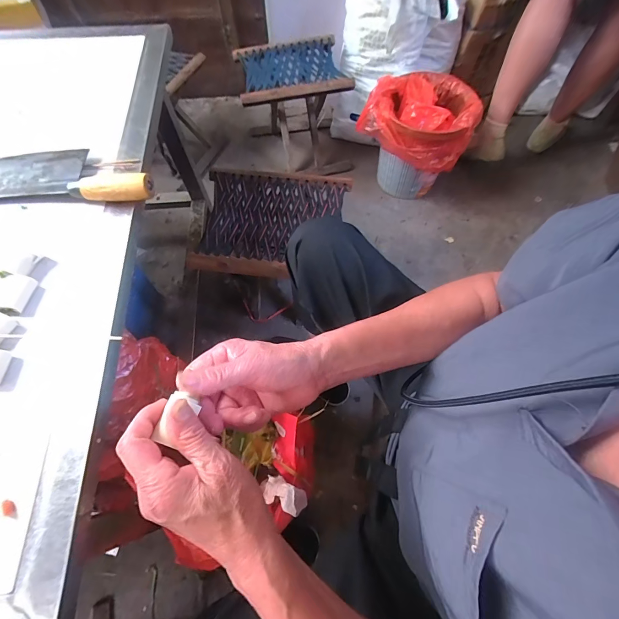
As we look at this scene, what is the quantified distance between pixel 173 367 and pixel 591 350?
57.1cm

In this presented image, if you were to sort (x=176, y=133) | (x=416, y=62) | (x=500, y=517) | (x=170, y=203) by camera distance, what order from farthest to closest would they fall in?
(x=416, y=62) > (x=170, y=203) > (x=176, y=133) > (x=500, y=517)

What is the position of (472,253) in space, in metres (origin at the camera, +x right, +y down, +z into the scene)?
(0.504, -0.173, 1.013)

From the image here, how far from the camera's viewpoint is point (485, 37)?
98.1 centimetres

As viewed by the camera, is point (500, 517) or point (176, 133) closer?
point (500, 517)

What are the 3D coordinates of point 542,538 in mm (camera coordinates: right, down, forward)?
(132, 130, 187)

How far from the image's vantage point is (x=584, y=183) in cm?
115.2

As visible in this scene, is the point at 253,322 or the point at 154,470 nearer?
the point at 154,470

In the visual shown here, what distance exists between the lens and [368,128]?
91.1 centimetres

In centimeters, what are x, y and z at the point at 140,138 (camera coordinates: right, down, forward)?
(-24.4, -24.7, 47.3)

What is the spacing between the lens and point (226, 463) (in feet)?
0.78

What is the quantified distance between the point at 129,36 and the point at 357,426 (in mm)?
893

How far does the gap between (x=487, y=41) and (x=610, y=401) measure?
1.26 metres

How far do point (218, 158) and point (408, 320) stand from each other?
40.83 inches

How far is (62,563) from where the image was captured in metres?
0.27

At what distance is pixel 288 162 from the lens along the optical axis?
1114 mm

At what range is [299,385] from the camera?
0.29 meters

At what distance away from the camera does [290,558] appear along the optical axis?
239mm

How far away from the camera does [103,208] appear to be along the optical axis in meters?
0.41

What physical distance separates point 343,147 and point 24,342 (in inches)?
44.61

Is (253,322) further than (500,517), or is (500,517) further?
(253,322)

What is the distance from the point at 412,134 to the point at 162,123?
60.4 cm

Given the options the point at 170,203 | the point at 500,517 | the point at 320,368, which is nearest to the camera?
the point at 500,517
